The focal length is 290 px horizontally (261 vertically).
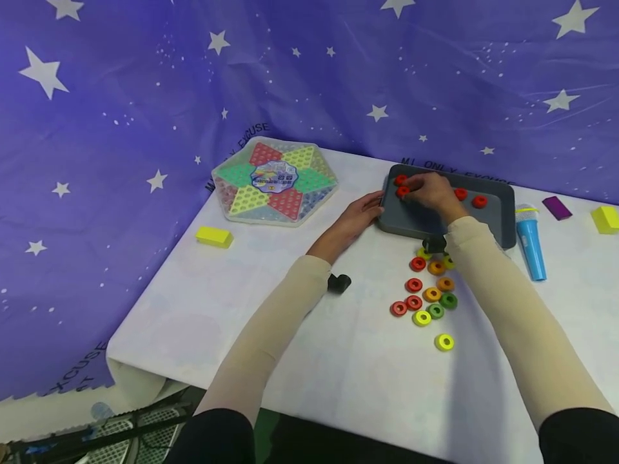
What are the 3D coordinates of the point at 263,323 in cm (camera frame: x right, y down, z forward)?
(-6.2, 13.8, 41.0)

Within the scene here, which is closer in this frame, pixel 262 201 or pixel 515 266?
pixel 515 266

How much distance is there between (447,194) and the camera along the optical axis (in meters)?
0.492

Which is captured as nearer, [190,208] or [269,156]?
[190,208]

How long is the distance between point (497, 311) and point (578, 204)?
0.459m

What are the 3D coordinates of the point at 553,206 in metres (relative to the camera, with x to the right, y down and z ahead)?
(0.533, -0.063, 0.591)

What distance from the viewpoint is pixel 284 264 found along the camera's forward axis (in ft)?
1.923

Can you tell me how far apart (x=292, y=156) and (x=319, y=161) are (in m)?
0.066

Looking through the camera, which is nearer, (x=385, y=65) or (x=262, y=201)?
(x=385, y=65)

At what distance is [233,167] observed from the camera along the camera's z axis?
2.324ft

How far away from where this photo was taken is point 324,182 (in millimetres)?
664

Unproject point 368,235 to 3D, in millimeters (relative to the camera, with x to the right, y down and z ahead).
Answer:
(121, 7, 593)

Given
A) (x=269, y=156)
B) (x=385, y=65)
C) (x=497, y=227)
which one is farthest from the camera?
(x=269, y=156)

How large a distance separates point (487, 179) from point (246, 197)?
1.821ft

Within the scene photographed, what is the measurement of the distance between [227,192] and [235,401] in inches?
17.93

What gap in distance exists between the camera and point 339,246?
0.521 meters

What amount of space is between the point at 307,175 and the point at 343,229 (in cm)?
22.1

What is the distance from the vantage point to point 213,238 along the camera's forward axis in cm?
58.8

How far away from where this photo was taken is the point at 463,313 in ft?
1.607

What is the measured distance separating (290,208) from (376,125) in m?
0.281

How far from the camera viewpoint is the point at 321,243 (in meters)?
0.503

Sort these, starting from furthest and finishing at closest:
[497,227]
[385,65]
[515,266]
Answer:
[497,227]
[385,65]
[515,266]

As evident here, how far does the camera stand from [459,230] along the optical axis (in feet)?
1.454
